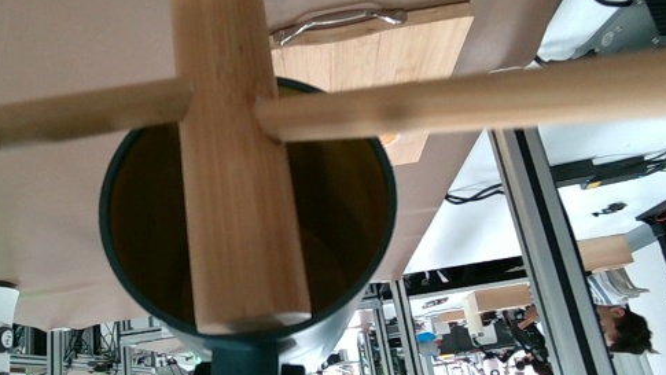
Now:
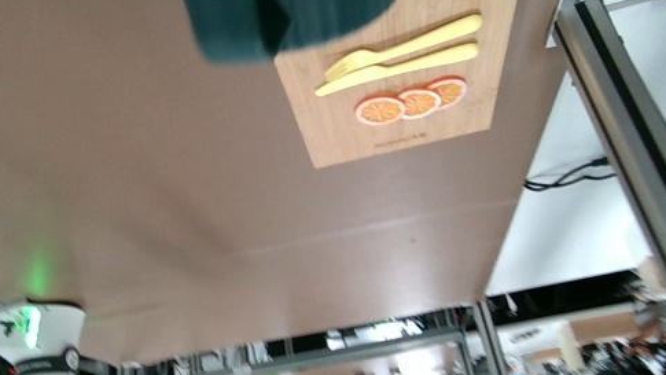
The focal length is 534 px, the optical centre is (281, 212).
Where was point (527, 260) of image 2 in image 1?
[442, 248]
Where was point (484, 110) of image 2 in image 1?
[414, 149]
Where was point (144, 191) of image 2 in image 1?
[91, 199]
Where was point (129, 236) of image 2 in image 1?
[71, 232]
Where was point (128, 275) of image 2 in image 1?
[66, 261]
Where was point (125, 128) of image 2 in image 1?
[77, 152]
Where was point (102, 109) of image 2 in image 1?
hidden
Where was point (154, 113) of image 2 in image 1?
[107, 141]
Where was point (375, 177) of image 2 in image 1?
hidden
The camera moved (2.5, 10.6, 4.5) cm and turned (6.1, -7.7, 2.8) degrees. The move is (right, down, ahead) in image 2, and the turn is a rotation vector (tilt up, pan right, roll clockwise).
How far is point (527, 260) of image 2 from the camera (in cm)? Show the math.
Same point in image 1: (442, 248)
Lens distortion: small
Without the rotation = (442, 248) rotated by (-6.1, 7.7, -2.8) degrees = (530, 299)
Disparity in y = 299 − 260 = 39 px
Pixels from centre = 299 − 212 = 87 px
Depth = (focal length × move down − pixels from centre × move ahead) / disparity = (534 × 10.6 − 87 × 4.5) / 39 = (5660.4 − 391.5) / 39 = 5268.9 / 39 = 135.1 cm
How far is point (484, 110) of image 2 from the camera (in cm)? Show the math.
Same point in image 1: (414, 149)
Lens distortion: small
Without the rotation = (414, 149) rotated by (-6.1, 7.7, -2.8) degrees = (490, 196)
Disparity in y = 196 − 110 = 86 px
Pixels from centre = 196 − 212 = -16 px
Depth = (focal length × move down − pixels from centre × move ahead) / disparity = (534 × 10.6 − (-16) × 4.5) / 86 = (5660.4 − (-72)) / 86 = 5732.4 / 86 = 66.7 cm
